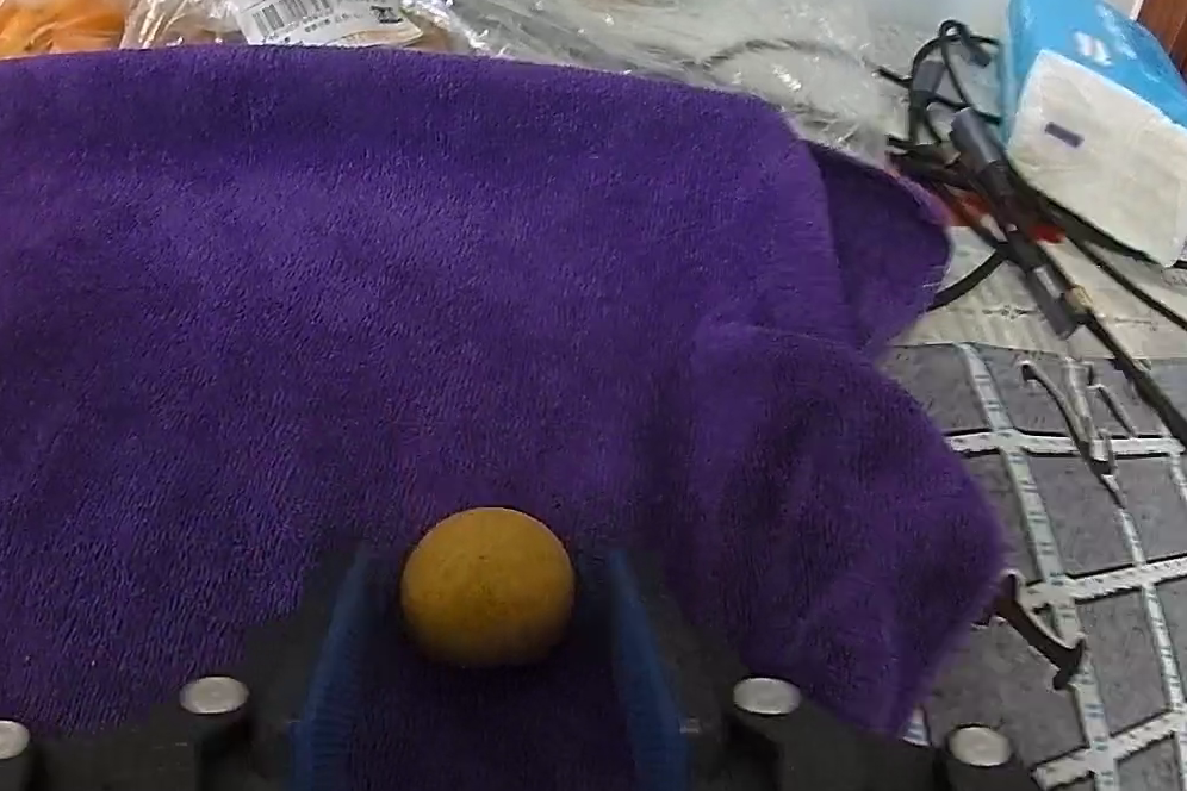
Query: The dull yellow round fruit @ (490, 587) width, in centimeters?
Result: around 2.8 cm
Query: Would you say the dull yellow round fruit @ (490, 587) or the purple terry towel @ (236, 299) is farther from the camera?
Result: the purple terry towel
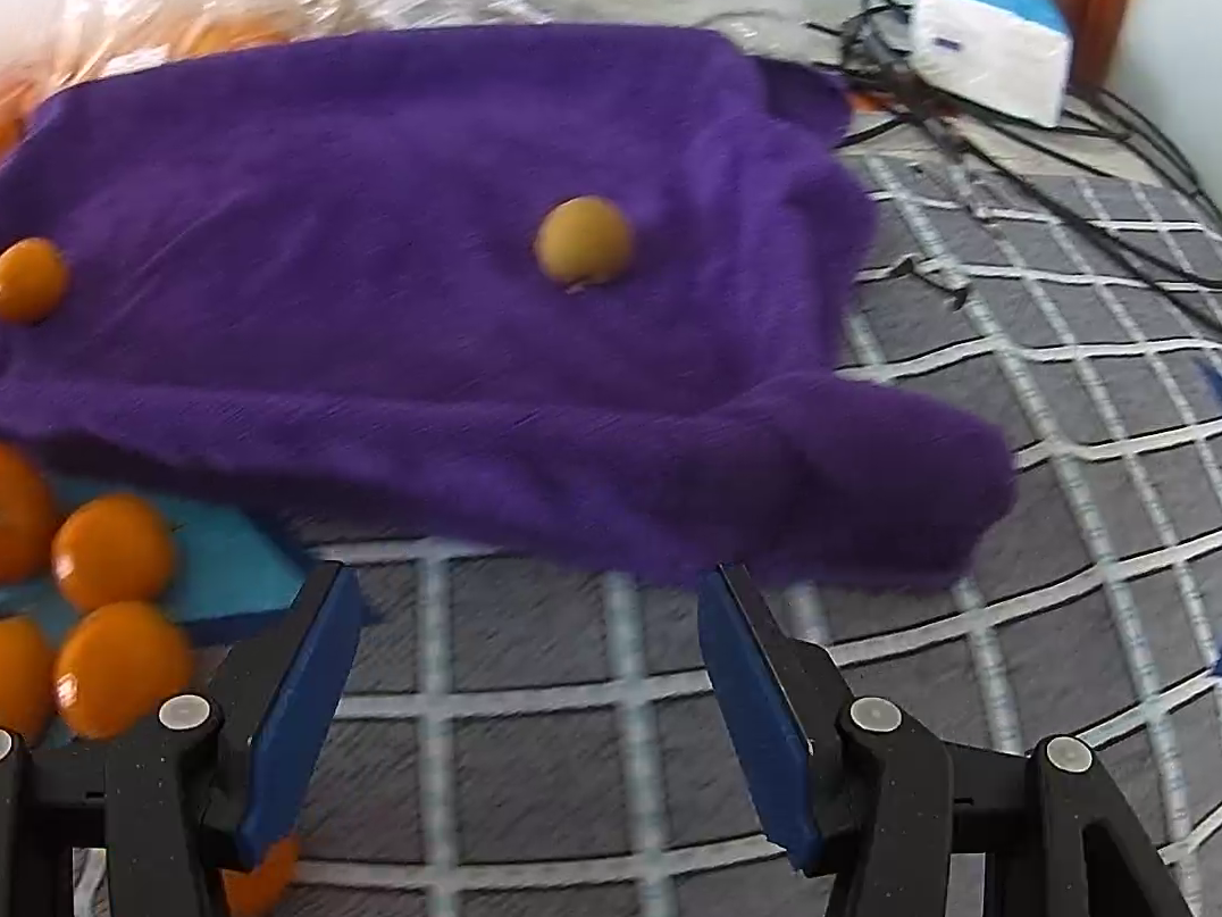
Query: The yellowish small fruit @ (583, 238) width, in centimeters?
Result: around 3.0 cm
Query: Would you say the purple towel @ (401, 259) or the blue-white tissue pack @ (986, 34) is farther from the camera?
Result: the blue-white tissue pack
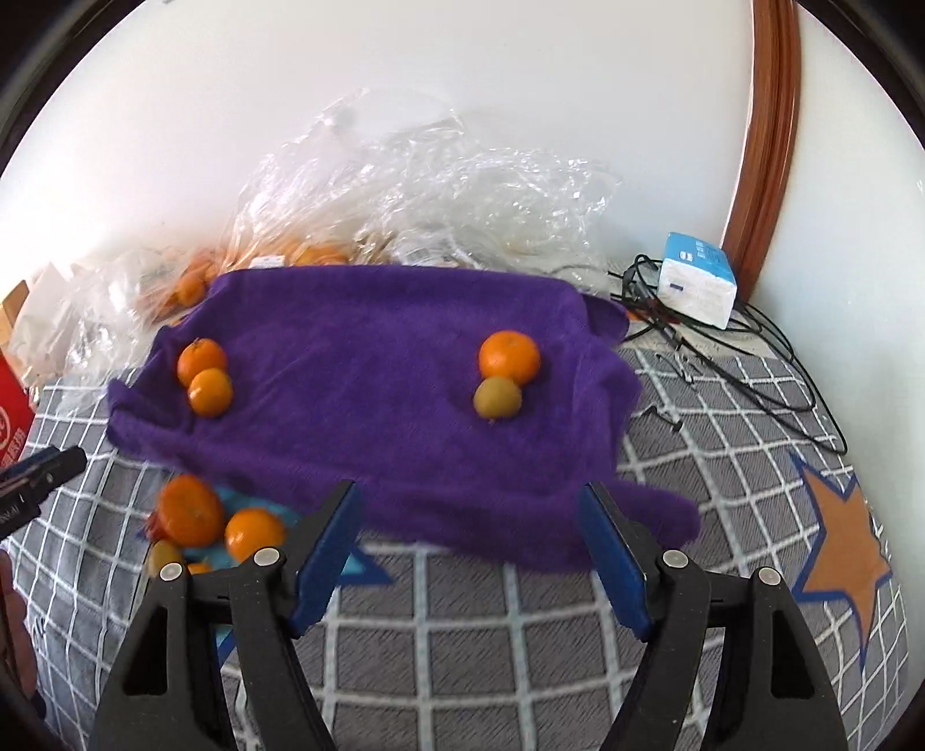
Query: The yellowish fruit @ (496, 397) width, in centimeters?
Result: around 2.8 cm
Query: Would you say the white box @ (696, 277) or the yellowish fruit @ (496, 397) is farther from the camera?
Result: the white box
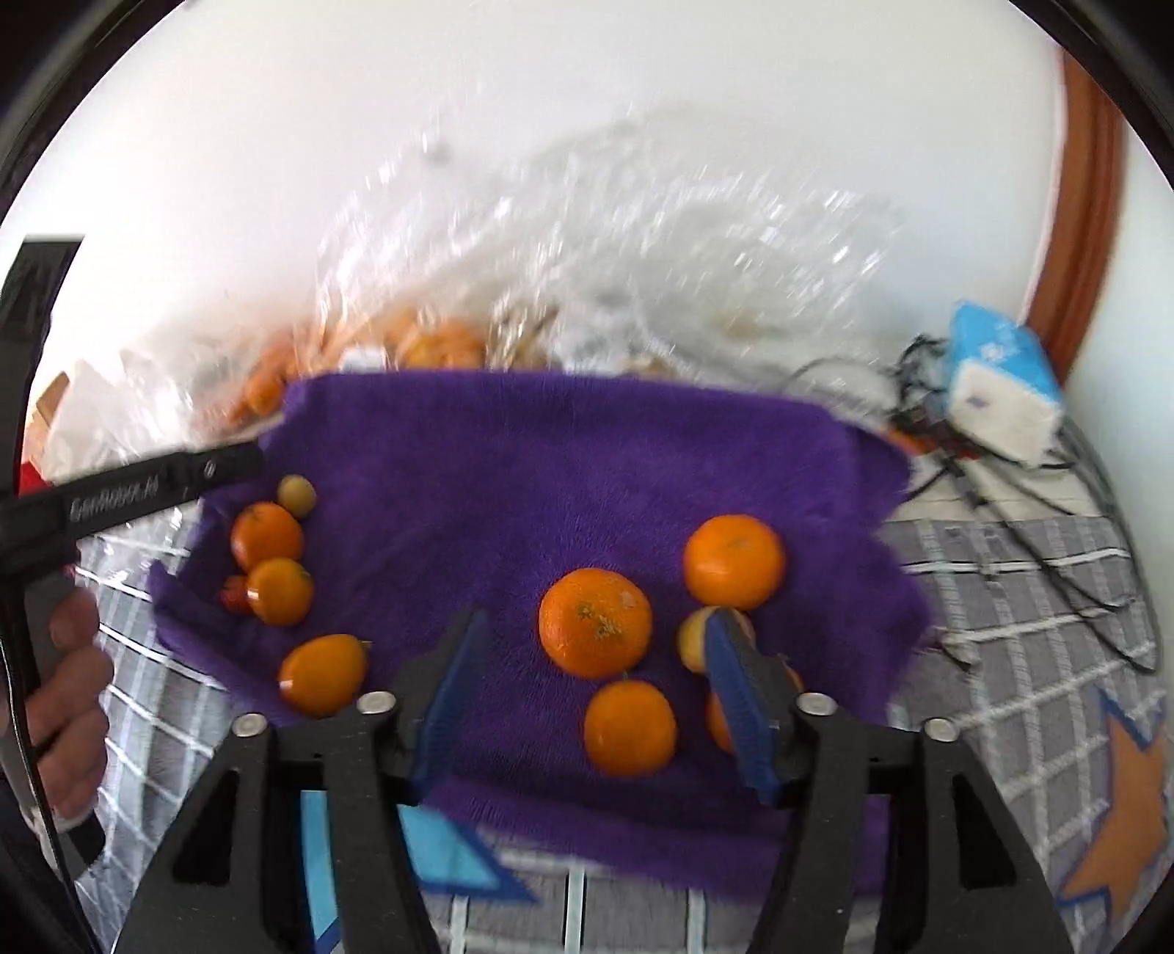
Query: The large orange @ (595, 622) width, in centimeters?
Result: around 4.1 cm
